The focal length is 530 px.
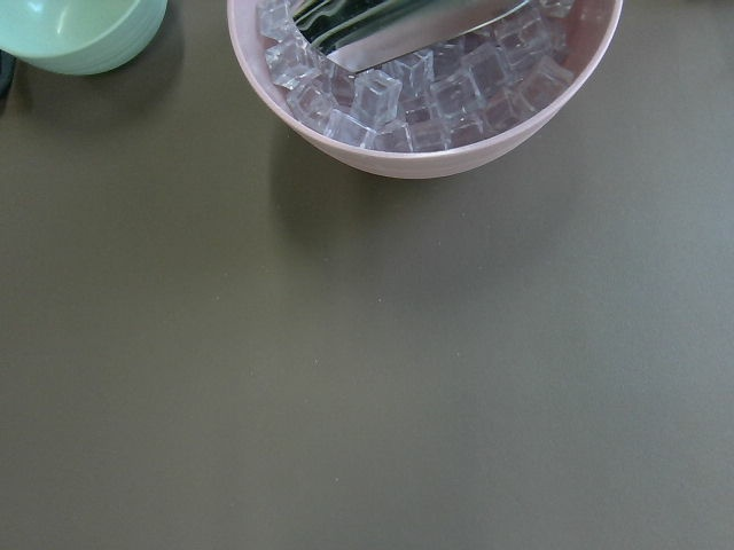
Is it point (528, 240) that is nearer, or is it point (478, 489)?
point (478, 489)

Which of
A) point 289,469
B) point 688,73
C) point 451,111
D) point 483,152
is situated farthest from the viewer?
point 688,73

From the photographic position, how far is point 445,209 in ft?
1.108

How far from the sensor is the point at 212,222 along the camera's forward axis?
0.357 meters

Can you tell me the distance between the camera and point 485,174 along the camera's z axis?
0.340 meters

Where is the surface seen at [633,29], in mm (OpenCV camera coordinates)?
(175, -161, 349)

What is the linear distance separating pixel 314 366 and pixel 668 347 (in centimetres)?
20.6

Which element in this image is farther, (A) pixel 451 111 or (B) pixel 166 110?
(B) pixel 166 110

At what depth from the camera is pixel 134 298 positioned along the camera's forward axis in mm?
352

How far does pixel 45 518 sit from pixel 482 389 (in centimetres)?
28.0

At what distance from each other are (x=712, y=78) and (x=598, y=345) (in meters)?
0.188

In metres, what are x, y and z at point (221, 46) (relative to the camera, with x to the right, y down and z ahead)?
(-0.107, -0.166, 0.387)

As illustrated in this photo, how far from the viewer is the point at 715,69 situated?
336 mm

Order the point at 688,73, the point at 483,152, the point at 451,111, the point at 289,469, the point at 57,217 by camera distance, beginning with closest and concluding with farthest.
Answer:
the point at 483,152, the point at 451,111, the point at 289,469, the point at 688,73, the point at 57,217

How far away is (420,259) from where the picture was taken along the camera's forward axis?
333mm

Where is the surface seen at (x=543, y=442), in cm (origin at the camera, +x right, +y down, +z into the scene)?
(9.9, 9.6, 30.0)

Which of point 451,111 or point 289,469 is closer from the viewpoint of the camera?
point 451,111

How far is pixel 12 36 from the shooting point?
14.66 inches

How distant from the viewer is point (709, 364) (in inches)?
11.71

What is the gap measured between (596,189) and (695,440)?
0.153 m

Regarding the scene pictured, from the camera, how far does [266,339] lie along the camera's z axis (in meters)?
0.334

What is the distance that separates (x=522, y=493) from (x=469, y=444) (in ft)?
0.125

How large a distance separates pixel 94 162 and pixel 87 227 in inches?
1.93
